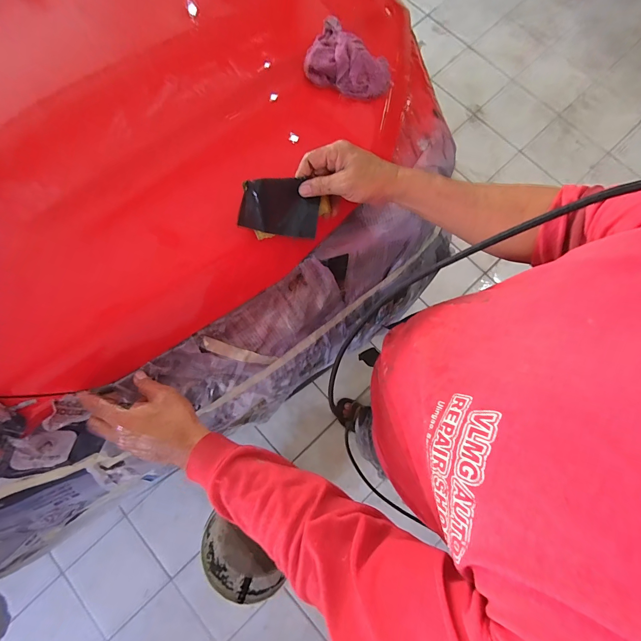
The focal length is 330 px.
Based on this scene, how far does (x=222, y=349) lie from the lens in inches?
20.15

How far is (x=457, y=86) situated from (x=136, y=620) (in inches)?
106.55

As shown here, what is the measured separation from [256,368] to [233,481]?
0.713 feet

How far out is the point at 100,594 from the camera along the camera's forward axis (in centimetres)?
125.8

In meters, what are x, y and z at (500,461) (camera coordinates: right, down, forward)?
(0.110, 0.086, 0.205)

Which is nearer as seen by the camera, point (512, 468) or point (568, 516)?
point (568, 516)

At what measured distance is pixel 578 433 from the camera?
0.574 feet

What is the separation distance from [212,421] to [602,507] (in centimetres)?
53.0

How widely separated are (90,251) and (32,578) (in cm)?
153.3

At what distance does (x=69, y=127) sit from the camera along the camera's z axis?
0.468m

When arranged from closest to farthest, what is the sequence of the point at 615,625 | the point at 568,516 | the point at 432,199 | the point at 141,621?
the point at 615,625
the point at 568,516
the point at 432,199
the point at 141,621

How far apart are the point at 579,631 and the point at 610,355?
0.435 feet

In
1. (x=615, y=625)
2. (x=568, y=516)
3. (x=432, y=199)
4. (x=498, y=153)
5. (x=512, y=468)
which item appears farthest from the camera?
(x=498, y=153)

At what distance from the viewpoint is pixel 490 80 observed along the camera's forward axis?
5.623 feet

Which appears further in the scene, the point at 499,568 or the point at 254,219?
the point at 254,219

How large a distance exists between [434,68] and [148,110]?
1800 millimetres

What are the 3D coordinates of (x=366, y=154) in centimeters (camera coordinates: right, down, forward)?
(6.1, -21.7, 43.6)

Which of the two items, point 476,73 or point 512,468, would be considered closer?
point 512,468

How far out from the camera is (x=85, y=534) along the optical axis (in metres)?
1.294

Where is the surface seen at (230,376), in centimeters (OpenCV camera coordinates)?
(-14.3, 9.0, 53.2)

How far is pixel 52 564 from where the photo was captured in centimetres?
127.7

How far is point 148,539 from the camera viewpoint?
50.75 inches

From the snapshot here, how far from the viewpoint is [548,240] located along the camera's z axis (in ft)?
1.277
